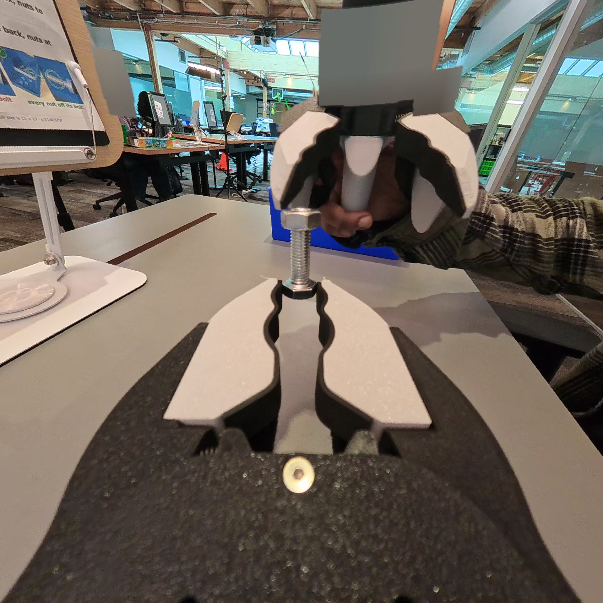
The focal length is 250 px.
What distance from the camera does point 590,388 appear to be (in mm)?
331

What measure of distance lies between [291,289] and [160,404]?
76 millimetres

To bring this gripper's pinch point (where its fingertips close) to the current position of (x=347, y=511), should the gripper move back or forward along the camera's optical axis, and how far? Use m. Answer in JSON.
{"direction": "back", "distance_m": 0.099}

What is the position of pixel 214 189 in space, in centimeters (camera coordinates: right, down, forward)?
(-137.3, -178.1, 401.4)

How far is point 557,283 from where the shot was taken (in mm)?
316

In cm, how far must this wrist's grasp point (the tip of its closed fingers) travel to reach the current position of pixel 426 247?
21.0

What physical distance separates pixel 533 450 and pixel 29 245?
0.706 meters

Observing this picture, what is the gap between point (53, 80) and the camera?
0.257 m

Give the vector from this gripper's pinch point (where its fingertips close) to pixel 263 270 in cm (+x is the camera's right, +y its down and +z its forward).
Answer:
(-6.2, -4.2, 27.9)

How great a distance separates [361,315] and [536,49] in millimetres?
5827

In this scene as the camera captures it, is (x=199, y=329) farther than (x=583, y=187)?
No

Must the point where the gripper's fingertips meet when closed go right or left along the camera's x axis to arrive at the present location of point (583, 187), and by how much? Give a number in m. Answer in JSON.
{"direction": "right", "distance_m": 2.676}

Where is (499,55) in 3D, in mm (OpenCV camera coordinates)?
(3421, -4256, 4371)

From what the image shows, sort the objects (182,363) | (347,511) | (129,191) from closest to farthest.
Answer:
(347,511) → (182,363) → (129,191)

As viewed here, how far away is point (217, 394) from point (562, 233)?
40.5cm

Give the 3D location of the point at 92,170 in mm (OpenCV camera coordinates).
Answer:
(-2009, -1262, 2428)

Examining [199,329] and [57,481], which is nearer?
[199,329]

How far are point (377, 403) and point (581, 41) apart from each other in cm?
463.4

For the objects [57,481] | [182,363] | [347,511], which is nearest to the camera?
[347,511]

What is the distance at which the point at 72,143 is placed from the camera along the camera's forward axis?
0.274 metres

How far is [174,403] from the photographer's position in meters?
0.066

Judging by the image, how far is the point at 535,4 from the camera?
128.10 inches

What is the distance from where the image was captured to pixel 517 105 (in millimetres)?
3782

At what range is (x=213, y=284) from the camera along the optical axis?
1.218ft

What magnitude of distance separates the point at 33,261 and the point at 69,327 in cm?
20.4

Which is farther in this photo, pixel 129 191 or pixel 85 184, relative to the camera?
pixel 85 184

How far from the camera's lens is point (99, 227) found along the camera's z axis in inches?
19.96
